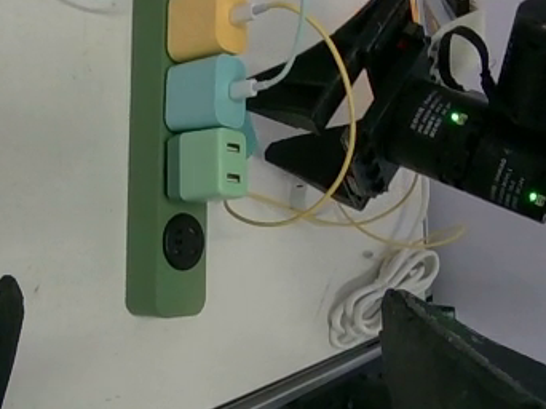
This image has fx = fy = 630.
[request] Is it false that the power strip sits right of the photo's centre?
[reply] yes
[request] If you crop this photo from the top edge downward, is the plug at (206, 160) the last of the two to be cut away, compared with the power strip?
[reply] no
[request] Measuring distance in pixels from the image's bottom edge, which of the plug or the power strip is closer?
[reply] the power strip
